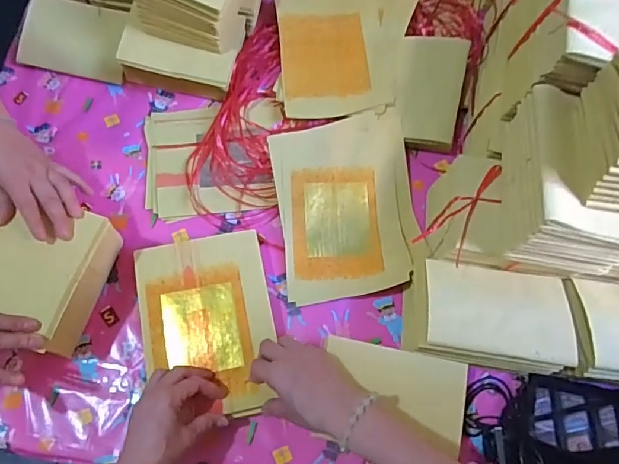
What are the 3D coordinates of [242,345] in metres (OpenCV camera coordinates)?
(-0.083, 0.139, 0.575)

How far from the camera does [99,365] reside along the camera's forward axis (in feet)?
1.926

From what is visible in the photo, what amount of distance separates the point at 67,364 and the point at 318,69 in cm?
54.1

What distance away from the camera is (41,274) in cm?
50.2

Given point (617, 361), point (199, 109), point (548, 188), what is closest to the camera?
point (548, 188)

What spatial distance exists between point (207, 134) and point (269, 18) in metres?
0.222

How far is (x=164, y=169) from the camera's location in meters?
0.665

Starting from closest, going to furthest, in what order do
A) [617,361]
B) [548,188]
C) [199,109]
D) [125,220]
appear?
[548,188] → [617,361] → [125,220] → [199,109]

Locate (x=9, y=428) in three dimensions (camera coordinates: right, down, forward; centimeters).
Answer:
(-36.1, 23.6, 54.5)

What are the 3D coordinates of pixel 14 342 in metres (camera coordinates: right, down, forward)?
(-0.305, 0.114, 0.470)

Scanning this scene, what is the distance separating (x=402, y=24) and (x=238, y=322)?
502 mm

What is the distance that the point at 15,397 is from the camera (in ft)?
1.829

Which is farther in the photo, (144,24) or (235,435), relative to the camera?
(144,24)

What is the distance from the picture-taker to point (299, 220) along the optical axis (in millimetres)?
650

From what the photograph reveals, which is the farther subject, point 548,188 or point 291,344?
point 291,344

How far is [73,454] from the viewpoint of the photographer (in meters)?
0.555

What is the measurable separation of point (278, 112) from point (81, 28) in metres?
0.324

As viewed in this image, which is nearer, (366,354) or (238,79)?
(366,354)

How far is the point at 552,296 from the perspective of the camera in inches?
22.30

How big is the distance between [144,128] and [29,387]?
380 mm

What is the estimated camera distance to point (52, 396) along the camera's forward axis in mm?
566

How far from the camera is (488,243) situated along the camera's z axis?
0.558 metres

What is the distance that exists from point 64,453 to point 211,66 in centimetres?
53.7
